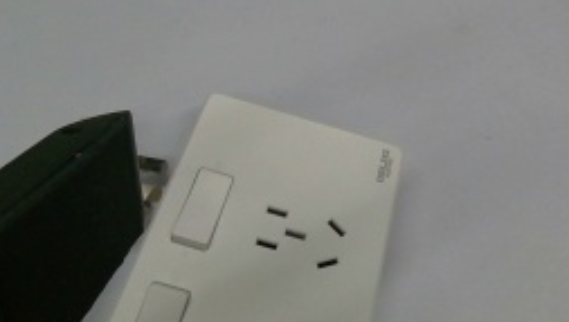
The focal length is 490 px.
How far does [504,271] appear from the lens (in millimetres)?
208

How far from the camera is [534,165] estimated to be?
0.746ft

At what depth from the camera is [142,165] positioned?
8.16 inches

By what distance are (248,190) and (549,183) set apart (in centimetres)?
14.5

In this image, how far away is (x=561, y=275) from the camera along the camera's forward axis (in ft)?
0.684

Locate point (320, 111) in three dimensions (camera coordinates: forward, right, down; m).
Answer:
(0.234, 0.018, -0.024)

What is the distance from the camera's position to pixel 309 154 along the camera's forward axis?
19.9cm

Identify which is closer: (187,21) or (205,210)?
(205,210)

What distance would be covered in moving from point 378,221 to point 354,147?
3.2cm

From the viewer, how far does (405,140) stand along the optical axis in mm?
230

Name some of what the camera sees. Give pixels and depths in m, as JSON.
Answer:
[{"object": "power strip", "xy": [262, 269], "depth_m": 0.181}]

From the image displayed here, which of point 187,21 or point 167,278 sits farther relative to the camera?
point 187,21

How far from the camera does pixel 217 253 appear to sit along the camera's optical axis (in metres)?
0.183

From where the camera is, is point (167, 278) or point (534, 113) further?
point (534, 113)

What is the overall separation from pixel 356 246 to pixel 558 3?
202 mm

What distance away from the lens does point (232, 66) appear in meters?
0.241

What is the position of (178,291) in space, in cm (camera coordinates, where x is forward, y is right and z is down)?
(17.7, -3.5, 4.4)

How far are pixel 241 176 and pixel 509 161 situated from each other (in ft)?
0.428
